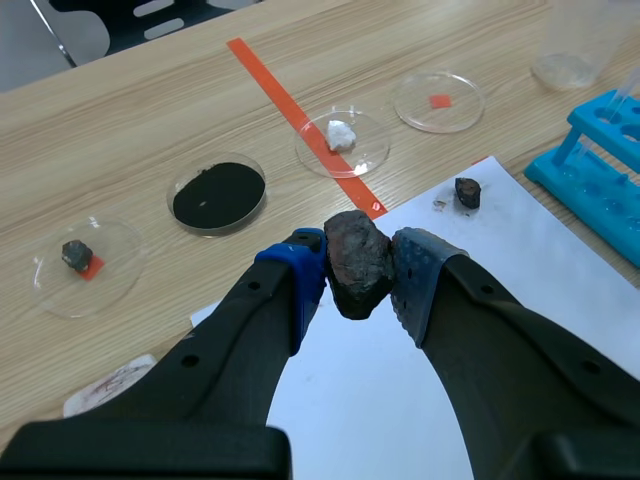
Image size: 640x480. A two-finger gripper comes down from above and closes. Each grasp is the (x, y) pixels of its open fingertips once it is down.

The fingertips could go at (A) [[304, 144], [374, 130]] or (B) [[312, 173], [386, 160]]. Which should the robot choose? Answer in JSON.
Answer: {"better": "A", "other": "misses"}

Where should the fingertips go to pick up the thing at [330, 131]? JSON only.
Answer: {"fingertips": [[331, 113], [349, 166]]}

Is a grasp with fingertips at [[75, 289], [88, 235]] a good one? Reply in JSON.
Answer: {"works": true}

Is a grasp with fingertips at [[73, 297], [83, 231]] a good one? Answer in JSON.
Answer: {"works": true}

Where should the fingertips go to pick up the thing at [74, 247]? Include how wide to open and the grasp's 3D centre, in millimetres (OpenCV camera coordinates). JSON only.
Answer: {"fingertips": [[59, 262], [105, 259]], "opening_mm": 38, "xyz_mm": [-194, 11, 314]}

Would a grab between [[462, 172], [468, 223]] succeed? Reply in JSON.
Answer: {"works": true}

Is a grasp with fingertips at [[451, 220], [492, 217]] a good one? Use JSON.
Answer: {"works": false, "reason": "misses"}

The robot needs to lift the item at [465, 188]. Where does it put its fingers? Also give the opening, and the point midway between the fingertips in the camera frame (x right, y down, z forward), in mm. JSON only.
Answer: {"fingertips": [[438, 187], [492, 205]], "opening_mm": 46, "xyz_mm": [119, -43, 329]}

